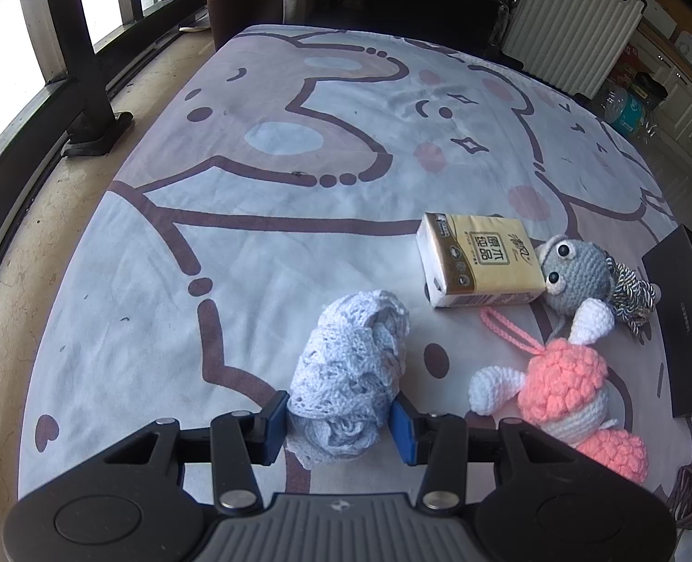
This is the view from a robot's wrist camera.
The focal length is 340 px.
The camera sees the cartoon-printed sheet located at x=257, y=241 at a depth of 20.8 cm.
The point at x=546, y=399 has a depth from the camera of 14.5 cm.
Looking through the camera, the point at x=374, y=473 is about 15.0 cm away.
